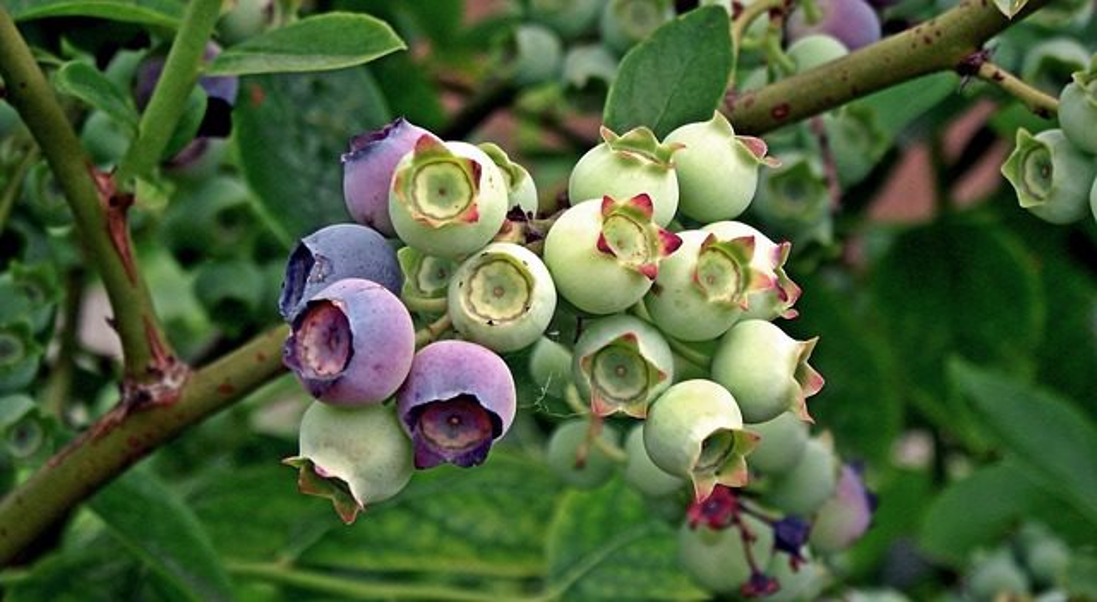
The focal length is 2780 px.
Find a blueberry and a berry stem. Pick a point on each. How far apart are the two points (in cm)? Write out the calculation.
Blueberry: at (352, 343), depth ≈ 27.7 cm
Berry stem: at (1019, 90), depth ≈ 32.1 cm
Offset across the image ≈ 7.9 cm
Depth offset = 32.1 - 27.7 = 4.4 cm
Straight-line distance = sqrt(offset across the image^2 + depth offset^2) = sqrt(7.9^2 + 4.4^2) = 9.0 cm
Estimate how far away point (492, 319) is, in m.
0.285
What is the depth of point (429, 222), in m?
0.285
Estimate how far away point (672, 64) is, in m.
0.337
